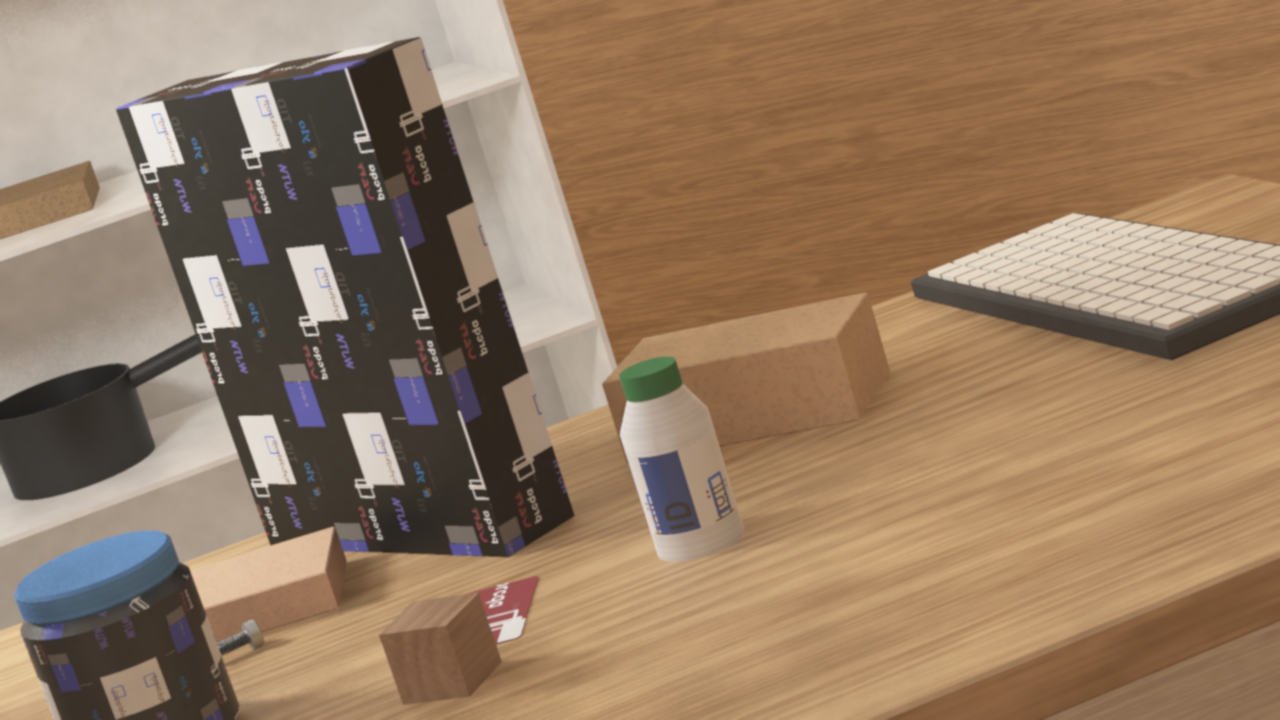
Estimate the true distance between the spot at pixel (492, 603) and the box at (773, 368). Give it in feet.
I'd say 0.8 feet.

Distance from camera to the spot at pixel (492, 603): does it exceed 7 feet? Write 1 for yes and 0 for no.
0

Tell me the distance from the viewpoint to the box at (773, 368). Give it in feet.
The depth is 4.8 feet.

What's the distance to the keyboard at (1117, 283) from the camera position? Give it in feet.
It's roughly 4.9 feet from the lens.

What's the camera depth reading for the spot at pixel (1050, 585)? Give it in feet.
Maybe 3.7 feet.

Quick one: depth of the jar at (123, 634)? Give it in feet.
4.0 feet from the camera.

